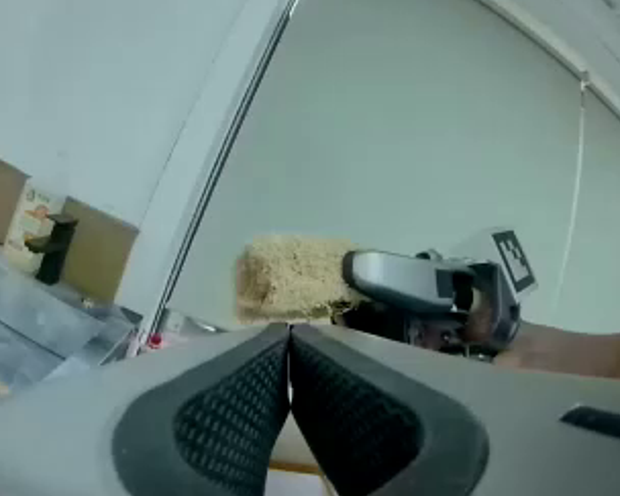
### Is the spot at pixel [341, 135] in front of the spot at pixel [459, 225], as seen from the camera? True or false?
True.

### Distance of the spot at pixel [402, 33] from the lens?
The camera is 44.5 inches from the spot at pixel [402, 33].

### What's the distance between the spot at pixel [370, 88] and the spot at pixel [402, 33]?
Somewhere around 13.9 inches.

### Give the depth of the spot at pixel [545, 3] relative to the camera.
46.7 inches or so.

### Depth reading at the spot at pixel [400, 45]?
About 44.6 inches from the camera.

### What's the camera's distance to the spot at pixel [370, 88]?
The camera is 43.9 inches from the spot at pixel [370, 88].

